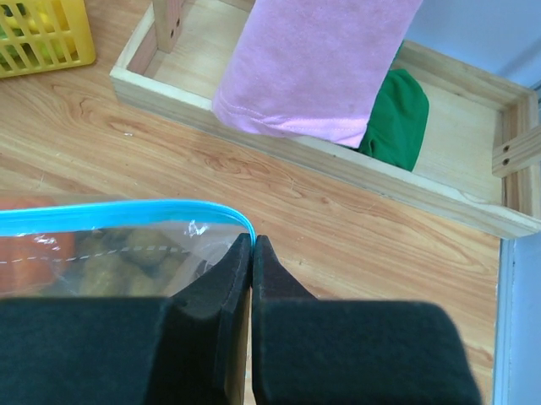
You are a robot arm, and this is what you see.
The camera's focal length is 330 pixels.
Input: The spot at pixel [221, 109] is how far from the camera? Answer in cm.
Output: 22.5 cm
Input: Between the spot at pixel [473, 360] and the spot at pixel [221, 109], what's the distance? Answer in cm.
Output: 42.1 cm
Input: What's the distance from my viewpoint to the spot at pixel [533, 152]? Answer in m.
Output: 0.437 m
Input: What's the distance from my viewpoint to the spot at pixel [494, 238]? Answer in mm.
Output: 463 mm
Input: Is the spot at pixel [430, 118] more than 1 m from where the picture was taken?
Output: no
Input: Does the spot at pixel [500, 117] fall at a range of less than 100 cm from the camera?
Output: yes
